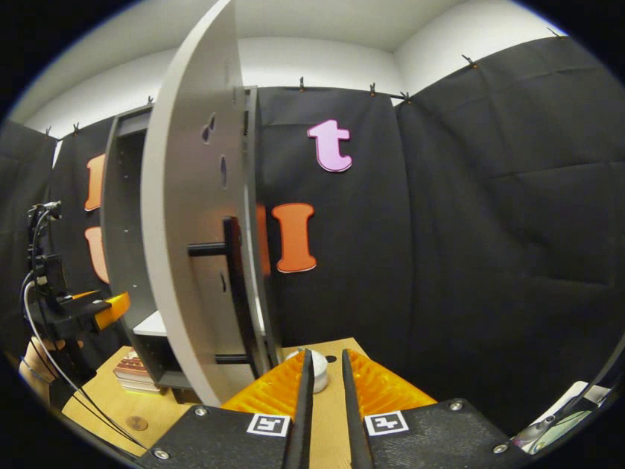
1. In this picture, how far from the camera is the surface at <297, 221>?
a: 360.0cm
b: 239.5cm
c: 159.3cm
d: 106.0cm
d
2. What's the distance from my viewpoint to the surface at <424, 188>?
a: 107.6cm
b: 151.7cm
a
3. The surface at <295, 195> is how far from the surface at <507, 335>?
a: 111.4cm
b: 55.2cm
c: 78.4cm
a
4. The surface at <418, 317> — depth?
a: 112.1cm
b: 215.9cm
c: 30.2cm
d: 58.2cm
a
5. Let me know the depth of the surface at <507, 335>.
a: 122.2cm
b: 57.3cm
b
